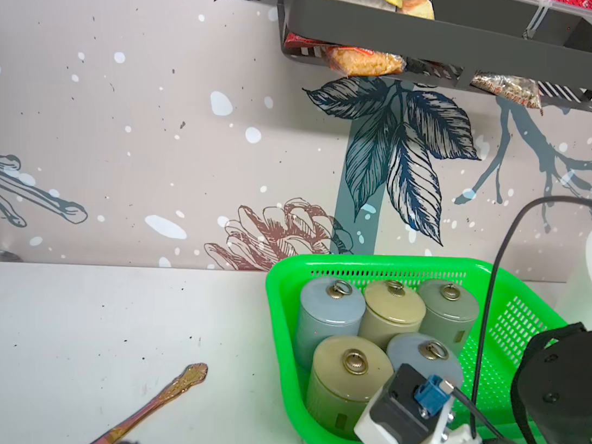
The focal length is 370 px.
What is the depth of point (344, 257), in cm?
51.0
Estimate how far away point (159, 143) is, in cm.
54.1
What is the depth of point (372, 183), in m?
0.640
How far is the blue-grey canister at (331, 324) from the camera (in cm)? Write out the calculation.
Physical span ≈ 7.1 cm
Edges: (298, 321), (359, 328)
Span in the image = √((359 - 298)² + (328 - 321)²) = 61 px
Depth = focal length × physical span / span in the image = 370 × 7.1 / 61 = 43.1 cm
